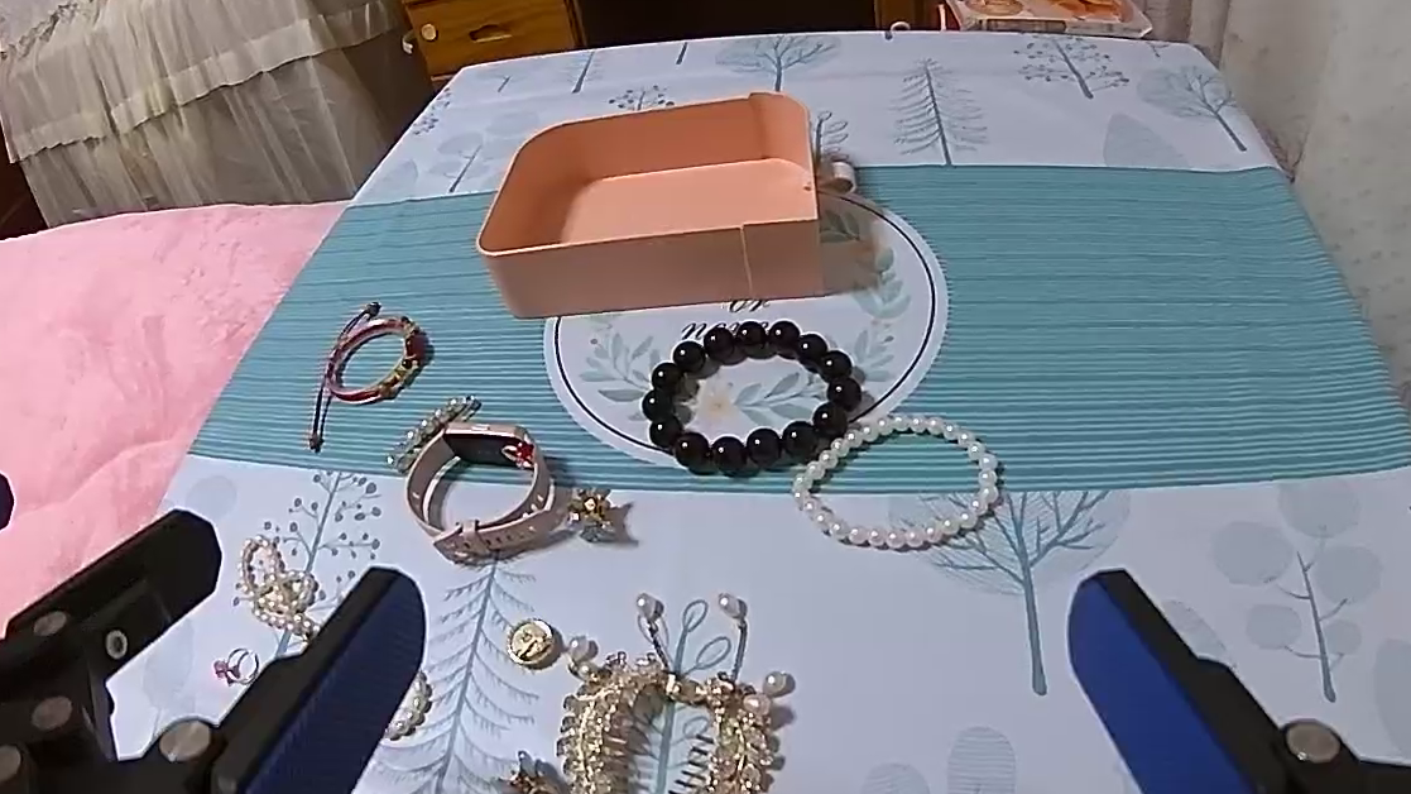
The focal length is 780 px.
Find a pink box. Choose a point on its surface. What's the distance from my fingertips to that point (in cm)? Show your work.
Where the fingertips would meet: at (753, 564), depth ≈ 12.9 cm
Pink box: at (670, 206), depth ≈ 45.4 cm
Ahead = object depth - fingertip depth = 45.4 - 12.9 = 32.5 cm
Right of the fingertips ≈ -4.7 cm
Down from the fingertips ≈ -12.2 cm
Total distance = √(ahead² + right² + down²) = √(32.5² + (-4.7)² + (-12.2)²) = 35.0 cm
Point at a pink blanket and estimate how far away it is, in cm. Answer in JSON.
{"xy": [101, 326], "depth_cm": 70.5}
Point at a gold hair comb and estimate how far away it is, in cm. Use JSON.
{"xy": [614, 703], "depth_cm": 24.6}
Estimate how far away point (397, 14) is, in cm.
129.4
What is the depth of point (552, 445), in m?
0.34
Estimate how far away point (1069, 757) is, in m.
0.22
